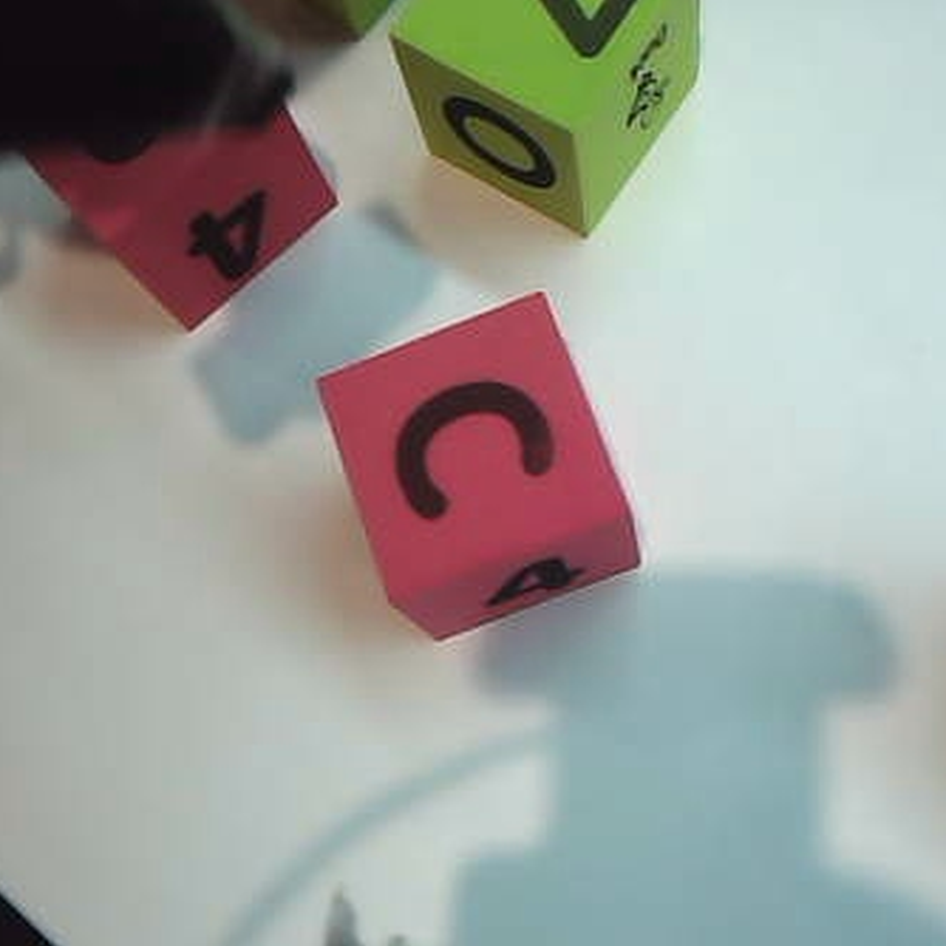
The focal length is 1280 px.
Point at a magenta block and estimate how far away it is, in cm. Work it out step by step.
Location: (494, 511)
Edges: (360, 514), (596, 426)
Span in pixels = sqrt((596 - 360)^2 + (514 - 426)^2) = 252 px
Physical span: about 5.0 cm
Distance from the camera = focal length * physical span / span in pixels = 1280 * 5.0 / 252 = 25.4 cm
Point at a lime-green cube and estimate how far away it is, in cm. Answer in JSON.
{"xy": [545, 43], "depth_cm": 27.5}
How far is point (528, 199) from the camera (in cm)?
31.9
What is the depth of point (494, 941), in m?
0.277
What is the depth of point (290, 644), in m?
0.301
